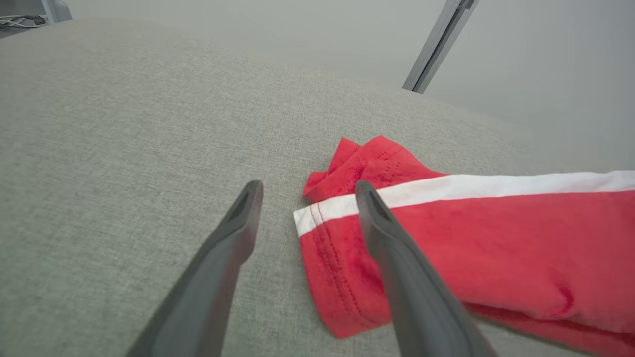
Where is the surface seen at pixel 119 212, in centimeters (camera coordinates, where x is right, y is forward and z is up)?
(-11.1, 13.3, -2.4)

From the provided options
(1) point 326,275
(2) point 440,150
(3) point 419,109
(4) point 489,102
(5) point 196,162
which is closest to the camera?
(1) point 326,275

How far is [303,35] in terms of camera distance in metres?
0.602

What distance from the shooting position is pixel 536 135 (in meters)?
0.370

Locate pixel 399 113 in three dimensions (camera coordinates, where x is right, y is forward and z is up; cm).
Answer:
(9.5, 28.7, 6.7)

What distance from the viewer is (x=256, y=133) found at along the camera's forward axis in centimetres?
20.2

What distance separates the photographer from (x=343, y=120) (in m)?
0.246

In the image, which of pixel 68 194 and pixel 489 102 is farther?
pixel 489 102

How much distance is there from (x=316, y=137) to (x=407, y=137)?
0.099 metres

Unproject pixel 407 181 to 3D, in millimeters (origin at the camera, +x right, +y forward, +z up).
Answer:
(56, 154, -7)

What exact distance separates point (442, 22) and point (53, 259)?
0.721 m

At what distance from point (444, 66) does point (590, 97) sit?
40.8 centimetres

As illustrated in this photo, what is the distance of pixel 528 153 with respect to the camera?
0.303 meters

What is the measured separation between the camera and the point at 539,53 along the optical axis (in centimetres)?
57.0

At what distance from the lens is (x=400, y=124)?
0.268m

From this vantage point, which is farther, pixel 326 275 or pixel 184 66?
pixel 184 66

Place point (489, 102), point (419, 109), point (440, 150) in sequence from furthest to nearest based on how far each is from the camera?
point (489, 102) > point (419, 109) > point (440, 150)

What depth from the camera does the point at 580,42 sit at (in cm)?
54.0

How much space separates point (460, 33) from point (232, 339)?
717mm

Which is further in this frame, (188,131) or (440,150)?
(440,150)

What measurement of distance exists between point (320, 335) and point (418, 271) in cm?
8.1

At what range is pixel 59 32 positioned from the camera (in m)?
0.270

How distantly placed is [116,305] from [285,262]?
8.0 cm
